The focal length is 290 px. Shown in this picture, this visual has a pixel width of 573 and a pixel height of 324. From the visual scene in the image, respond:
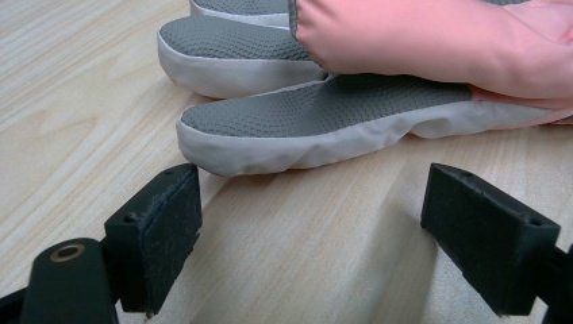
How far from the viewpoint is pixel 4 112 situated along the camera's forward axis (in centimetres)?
12.6

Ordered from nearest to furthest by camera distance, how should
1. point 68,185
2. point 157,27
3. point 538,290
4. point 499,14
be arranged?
point 538,290
point 499,14
point 68,185
point 157,27

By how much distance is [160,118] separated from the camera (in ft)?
0.410

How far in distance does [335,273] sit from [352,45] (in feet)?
0.229

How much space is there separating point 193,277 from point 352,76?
8.3cm

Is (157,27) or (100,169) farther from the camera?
(157,27)

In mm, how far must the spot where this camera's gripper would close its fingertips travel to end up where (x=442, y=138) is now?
58

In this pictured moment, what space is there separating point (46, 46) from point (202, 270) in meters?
0.140

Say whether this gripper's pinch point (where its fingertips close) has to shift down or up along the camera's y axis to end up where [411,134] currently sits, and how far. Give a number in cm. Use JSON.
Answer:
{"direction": "up", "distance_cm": 1.9}

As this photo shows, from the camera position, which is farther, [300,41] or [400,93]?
[400,93]

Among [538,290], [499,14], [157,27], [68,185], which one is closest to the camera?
[538,290]

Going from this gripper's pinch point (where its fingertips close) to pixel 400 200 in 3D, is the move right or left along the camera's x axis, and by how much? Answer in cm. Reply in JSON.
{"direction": "right", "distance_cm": 3.3}

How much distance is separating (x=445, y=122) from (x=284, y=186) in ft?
0.203

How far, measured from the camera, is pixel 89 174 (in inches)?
4.41

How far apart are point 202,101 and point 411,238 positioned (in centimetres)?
10.0

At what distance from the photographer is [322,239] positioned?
10.1 centimetres

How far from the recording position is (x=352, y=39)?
7.3 cm

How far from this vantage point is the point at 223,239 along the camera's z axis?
0.332ft

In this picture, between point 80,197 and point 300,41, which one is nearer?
point 300,41

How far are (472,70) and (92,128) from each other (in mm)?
143

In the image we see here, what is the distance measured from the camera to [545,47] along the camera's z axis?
0.088 meters

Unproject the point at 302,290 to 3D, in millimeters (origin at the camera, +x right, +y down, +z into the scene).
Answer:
(5, 41, 94)

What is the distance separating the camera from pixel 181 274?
9.5 cm

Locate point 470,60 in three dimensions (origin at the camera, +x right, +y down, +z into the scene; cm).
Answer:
(5.5, -3.0, 8.6)

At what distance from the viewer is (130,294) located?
0.200ft

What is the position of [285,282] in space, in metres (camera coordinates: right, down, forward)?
(0.000, 0.039, 0.095)

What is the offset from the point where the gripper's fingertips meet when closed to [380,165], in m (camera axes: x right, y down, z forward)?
(0.027, -0.006, 0.001)
